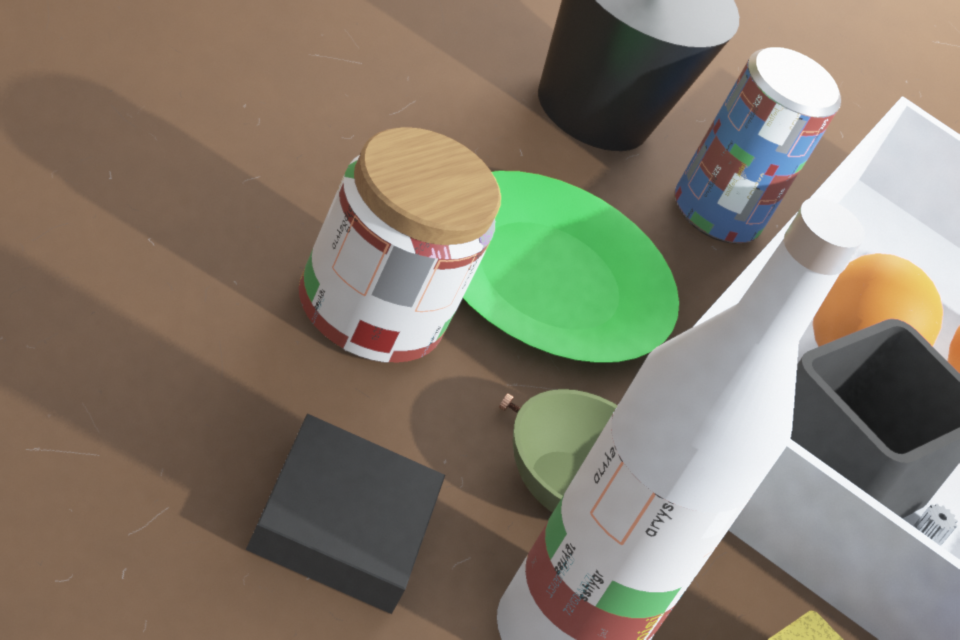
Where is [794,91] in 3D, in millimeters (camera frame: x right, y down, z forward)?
(200, -145, 1270)

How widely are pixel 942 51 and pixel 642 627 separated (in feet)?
2.659

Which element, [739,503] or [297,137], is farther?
[297,137]

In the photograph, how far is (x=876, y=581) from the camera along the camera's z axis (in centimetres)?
110.9

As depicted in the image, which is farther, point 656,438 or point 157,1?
point 157,1

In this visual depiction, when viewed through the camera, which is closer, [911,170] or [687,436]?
[687,436]

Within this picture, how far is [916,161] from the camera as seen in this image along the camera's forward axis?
1.421 m

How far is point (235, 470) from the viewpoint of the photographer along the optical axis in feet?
3.415

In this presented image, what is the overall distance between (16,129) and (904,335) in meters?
0.542

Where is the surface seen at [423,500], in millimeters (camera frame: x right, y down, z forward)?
(-30, 94, 1043)

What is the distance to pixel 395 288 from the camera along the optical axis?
109.1cm

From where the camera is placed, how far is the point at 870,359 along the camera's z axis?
1220 mm

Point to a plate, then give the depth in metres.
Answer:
(572, 274), 1.251 metres

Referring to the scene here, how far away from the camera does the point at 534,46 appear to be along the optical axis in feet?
4.675

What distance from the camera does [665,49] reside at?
1289 mm

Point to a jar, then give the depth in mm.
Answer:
(400, 245), 1073 mm

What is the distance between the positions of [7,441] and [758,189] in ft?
1.766

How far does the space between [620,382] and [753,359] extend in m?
0.322

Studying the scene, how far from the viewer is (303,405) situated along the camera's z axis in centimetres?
109.2
